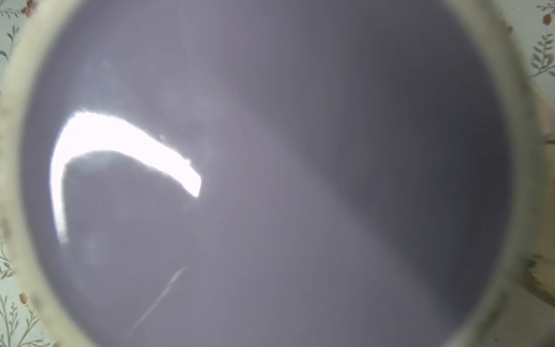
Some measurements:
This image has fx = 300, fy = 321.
Judging from the image, how far is pixel (11, 308) from pixel (537, 20), in m? A rough figure will do. Answer: Just about 0.47 m.
Can you measure pixel (526, 31) to pixel (271, 327), in m? A rough figure will do. Answer: Around 0.30 m.
Is pixel (23, 310) nearer the camera than pixel (271, 327), or is it the reverse? Answer: Looks like pixel (271, 327).
